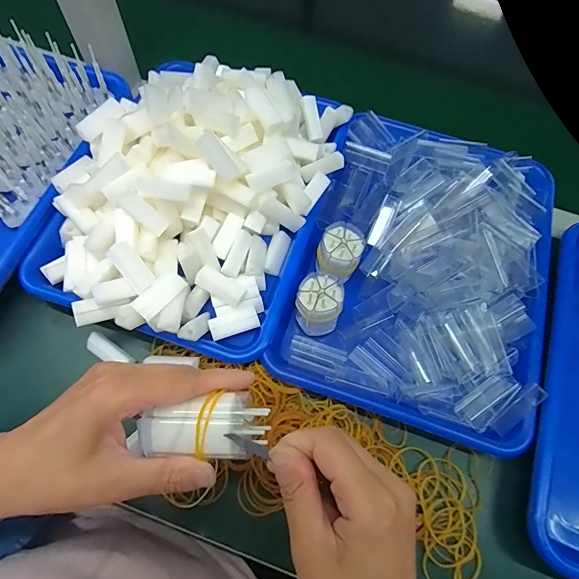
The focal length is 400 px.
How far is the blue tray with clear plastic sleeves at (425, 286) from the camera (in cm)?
38.8
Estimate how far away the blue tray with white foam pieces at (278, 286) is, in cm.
37.7
